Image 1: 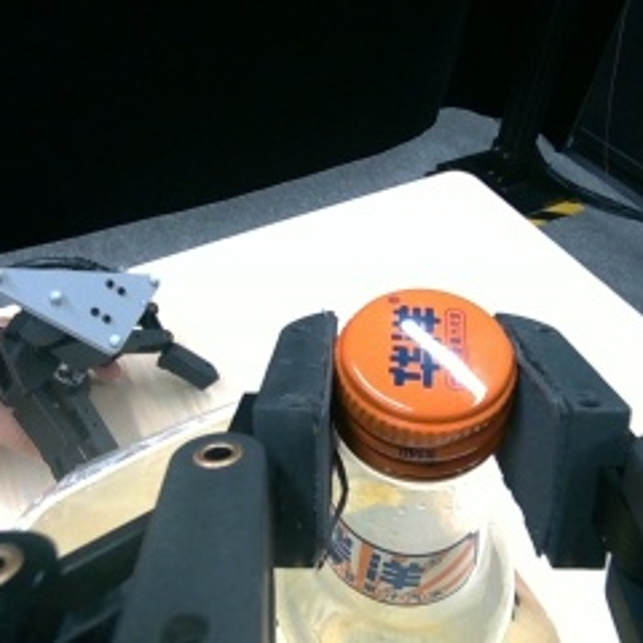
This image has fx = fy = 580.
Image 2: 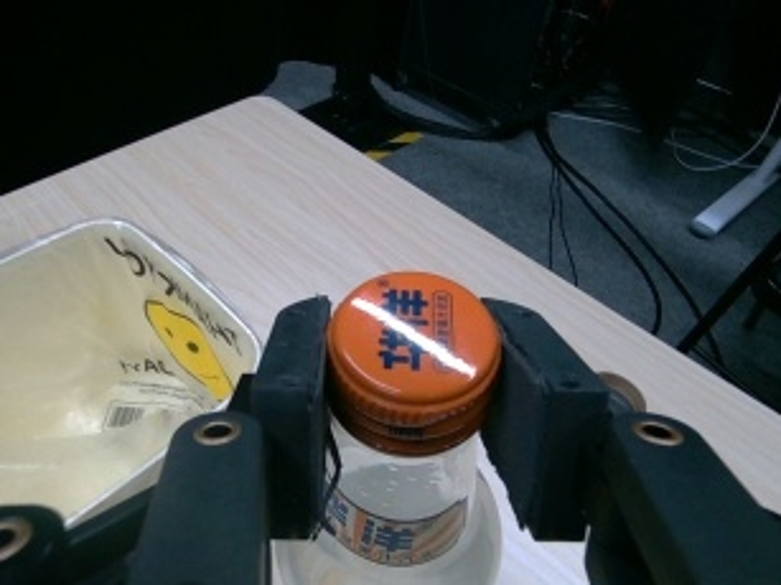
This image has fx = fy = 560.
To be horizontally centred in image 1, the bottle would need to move left.
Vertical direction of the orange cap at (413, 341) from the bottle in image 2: up
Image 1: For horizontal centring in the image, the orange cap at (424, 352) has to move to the left.
